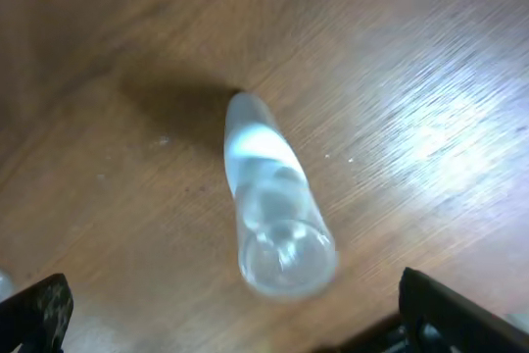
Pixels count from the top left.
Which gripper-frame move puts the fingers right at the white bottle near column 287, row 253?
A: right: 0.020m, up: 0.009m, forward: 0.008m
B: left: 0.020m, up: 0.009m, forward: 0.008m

A

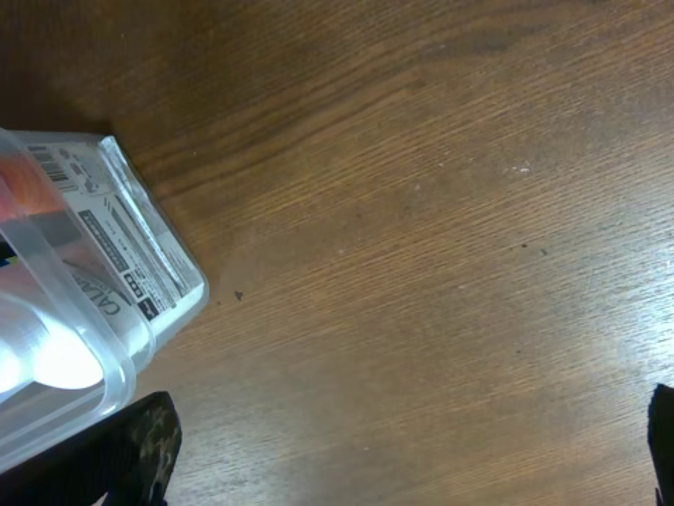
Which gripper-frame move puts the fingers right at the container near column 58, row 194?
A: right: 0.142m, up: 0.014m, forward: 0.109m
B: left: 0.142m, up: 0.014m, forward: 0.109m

B

